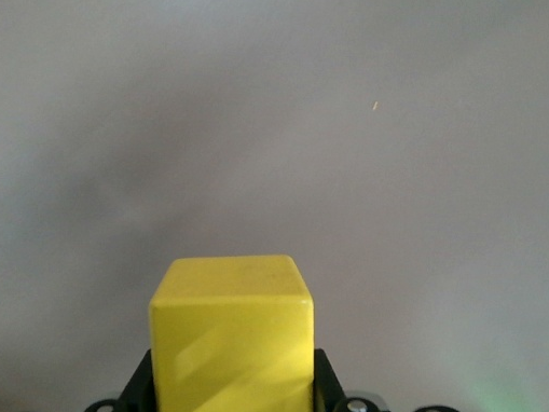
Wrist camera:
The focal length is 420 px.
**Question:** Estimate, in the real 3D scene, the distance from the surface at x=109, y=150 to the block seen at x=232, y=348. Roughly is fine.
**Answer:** roughly 0.27 metres

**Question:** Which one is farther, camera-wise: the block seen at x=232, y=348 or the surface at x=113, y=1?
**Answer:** the surface at x=113, y=1

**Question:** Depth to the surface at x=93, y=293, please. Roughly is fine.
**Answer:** roughly 0.40 metres

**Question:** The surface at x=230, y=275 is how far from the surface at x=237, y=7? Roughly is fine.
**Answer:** roughly 0.25 metres

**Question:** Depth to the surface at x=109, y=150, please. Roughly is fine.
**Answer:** roughly 0.35 metres

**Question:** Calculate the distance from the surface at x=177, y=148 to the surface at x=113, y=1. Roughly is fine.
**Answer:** roughly 0.12 metres

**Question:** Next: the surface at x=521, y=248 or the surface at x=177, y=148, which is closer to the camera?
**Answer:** the surface at x=177, y=148

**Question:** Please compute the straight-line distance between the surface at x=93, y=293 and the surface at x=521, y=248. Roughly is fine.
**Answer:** roughly 0.45 metres

